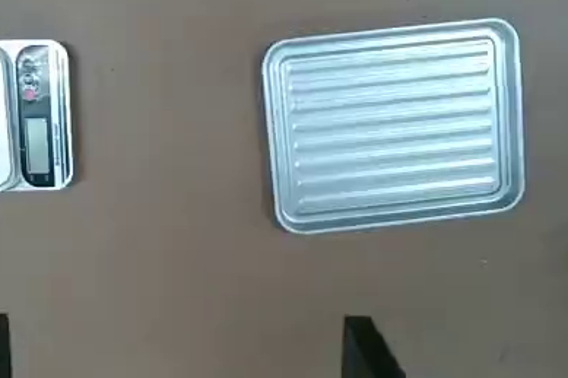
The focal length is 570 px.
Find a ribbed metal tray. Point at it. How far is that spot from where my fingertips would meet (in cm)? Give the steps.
Where the fingertips would meet: at (179, 324), depth ≈ 15.6 cm
Ribbed metal tray: at (393, 124), depth ≈ 57.8 cm
Forward = object depth - fingertip depth = 57.8 - 15.6 = 42.2 cm
Right of the fingertips ≈ 19.6 cm
Down from the fingertips ≈ -6.7 cm
Total distance = √(forward² + right² + down²) = √(42.2² + 19.6² + (-6.7)²) = 47.0 cm
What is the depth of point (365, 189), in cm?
58.5
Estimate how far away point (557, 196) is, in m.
0.59
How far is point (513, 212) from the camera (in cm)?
59.3
